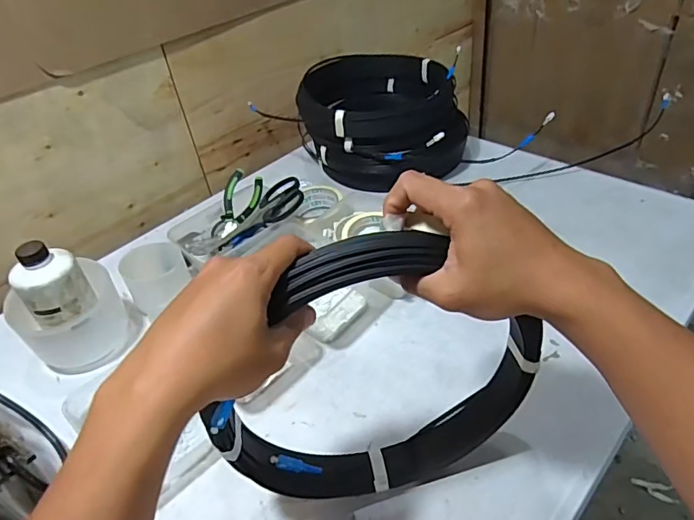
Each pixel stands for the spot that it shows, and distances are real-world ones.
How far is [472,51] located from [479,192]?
139.5 centimetres

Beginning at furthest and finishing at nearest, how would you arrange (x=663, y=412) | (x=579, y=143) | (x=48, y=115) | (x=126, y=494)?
(x=579, y=143)
(x=48, y=115)
(x=663, y=412)
(x=126, y=494)

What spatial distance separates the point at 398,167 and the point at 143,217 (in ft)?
1.694

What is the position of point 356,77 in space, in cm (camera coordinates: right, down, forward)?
(2.0, -36.1, 98.9)

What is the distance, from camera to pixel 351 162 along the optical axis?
84.9 centimetres

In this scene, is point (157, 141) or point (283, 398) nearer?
point (283, 398)

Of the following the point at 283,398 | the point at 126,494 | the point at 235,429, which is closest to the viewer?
the point at 126,494

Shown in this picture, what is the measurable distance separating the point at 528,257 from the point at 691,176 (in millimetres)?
1218

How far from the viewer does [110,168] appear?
2.947 ft

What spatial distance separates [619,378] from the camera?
307 mm

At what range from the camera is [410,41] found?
4.395 ft

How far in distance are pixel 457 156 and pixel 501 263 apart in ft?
2.003

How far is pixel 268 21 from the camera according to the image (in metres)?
1.021

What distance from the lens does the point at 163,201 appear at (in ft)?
3.287

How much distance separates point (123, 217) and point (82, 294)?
1.226 feet

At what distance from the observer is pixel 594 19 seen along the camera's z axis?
123.6 centimetres

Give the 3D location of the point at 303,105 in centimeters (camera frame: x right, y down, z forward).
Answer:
(-7.5, -27.1, 87.3)

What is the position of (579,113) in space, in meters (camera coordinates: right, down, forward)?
(0.661, -0.418, 1.409)

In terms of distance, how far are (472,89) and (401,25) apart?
42.0 cm

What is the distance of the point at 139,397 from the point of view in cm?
25.8

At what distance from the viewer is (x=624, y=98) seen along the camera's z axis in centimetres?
128.3

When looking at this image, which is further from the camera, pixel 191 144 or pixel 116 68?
pixel 191 144

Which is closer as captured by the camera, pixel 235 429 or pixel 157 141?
pixel 235 429
